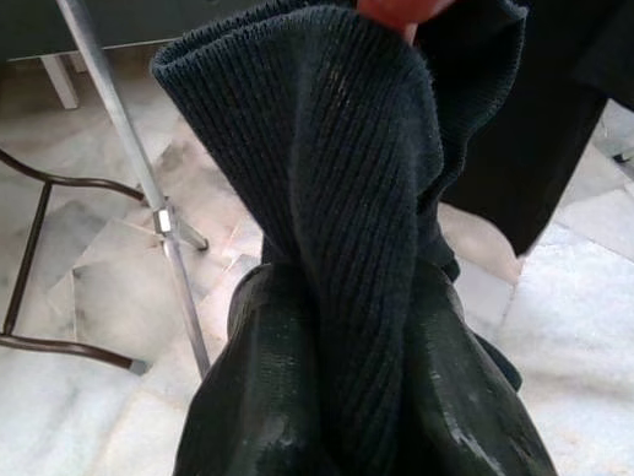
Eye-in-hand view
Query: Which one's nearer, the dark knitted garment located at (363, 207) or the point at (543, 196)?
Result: the dark knitted garment located at (363, 207)
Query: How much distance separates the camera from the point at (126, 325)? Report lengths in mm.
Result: about 964 mm
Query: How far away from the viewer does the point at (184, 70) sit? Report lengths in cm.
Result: about 7.3 cm
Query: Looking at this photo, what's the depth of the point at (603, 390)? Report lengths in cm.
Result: about 85.4 cm
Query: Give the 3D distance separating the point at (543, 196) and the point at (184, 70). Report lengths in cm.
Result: about 77.4 cm
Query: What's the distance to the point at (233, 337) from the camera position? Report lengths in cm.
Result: about 6.7 cm
